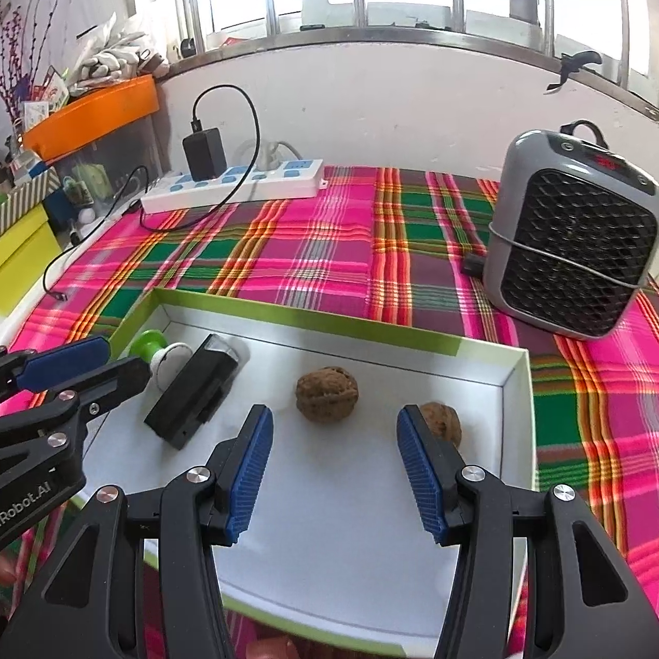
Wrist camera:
(1) Rotate the picture so its left edge becomes the top. Is the grey fan heater now above or below the white power strip?
Solution: Below
(2) Suppose someone stood far beyond both objects, looking straight back toward the camera. Which would be nearer to them, the white power strip or the grey fan heater?
Solution: The white power strip
(3) A time-of-flight sensor at the camera times light round trips. Which gives the longer round trip: the white power strip or the grey fan heater?
Solution: The white power strip
(4) If the white power strip slid steadily rightward across the picture while the grey fan heater stayed put, would their side-to-side gap shrink at first?
Solution: Yes
